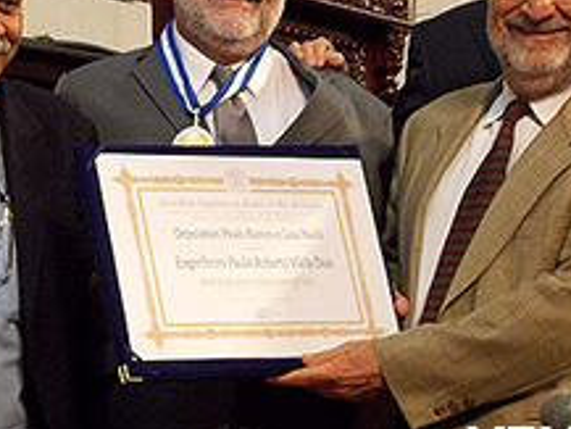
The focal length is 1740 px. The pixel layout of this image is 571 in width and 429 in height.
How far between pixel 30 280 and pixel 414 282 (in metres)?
0.70

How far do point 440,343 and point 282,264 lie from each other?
330 mm

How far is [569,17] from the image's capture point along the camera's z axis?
3.12 m

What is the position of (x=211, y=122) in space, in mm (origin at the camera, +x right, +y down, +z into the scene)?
(-145, -181, 3408)

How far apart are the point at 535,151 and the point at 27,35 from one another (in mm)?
3592

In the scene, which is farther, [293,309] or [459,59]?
[459,59]

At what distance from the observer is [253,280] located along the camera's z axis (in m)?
3.06

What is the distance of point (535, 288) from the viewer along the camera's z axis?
9.64 feet

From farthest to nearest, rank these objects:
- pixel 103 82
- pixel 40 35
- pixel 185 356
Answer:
pixel 40 35
pixel 103 82
pixel 185 356

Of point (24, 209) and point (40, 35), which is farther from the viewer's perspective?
point (40, 35)

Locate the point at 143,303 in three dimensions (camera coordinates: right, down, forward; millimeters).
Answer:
(-241, 151, 2937)

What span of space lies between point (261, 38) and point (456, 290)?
0.73m

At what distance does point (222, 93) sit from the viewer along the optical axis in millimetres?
3423

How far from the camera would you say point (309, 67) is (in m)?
3.61

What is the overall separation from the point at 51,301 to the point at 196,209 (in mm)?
304

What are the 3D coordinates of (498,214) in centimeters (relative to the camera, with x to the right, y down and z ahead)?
(37, 0, 305)

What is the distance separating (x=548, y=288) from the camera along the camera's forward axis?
9.59ft

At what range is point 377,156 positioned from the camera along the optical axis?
138 inches

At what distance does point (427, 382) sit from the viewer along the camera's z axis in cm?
296

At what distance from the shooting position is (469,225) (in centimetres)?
310

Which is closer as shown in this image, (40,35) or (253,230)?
(253,230)

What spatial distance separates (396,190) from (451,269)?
34cm

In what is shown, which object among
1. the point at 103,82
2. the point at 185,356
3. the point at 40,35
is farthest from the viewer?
the point at 40,35
